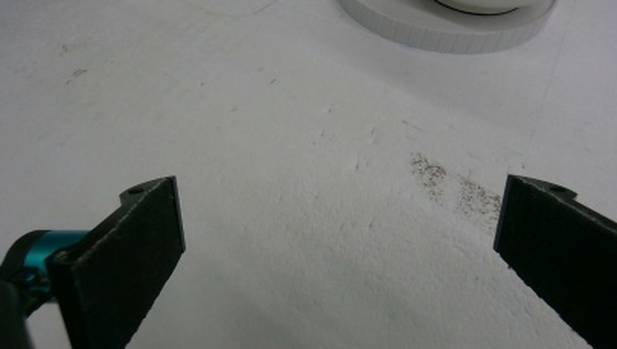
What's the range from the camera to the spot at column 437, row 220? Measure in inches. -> Approximately 6.2 in.
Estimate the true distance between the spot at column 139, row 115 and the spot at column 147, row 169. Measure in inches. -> Estimated: 1.6 in.
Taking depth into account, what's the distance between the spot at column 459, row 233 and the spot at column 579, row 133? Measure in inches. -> Around 4.1 in, point to point.
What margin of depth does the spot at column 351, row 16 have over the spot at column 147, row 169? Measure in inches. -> Around 3.1 in, I think.
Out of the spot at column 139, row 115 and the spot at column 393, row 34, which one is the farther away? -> My answer is the spot at column 393, row 34.
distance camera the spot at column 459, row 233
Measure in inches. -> About 6.0 in.
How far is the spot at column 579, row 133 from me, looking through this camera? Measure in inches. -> It's roughly 7.4 in from the lens.
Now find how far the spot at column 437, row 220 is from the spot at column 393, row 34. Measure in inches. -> ~5.5 in
